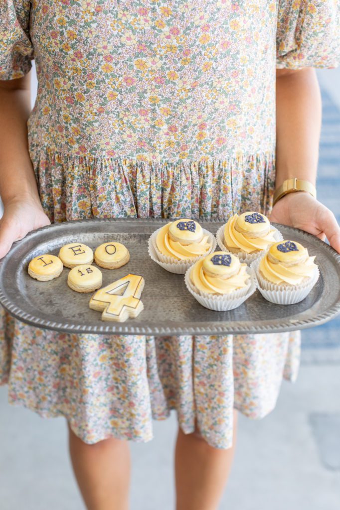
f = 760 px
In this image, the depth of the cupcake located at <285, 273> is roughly 80.3 cm.
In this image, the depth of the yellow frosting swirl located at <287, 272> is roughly 80.2 cm.
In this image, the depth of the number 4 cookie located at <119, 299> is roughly 78.8 cm.
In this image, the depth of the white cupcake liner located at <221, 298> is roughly 79.2 cm.
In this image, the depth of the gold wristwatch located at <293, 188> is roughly 88.8 cm.
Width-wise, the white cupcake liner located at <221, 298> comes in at 6.7 cm.
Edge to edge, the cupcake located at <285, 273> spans 6.9 cm.
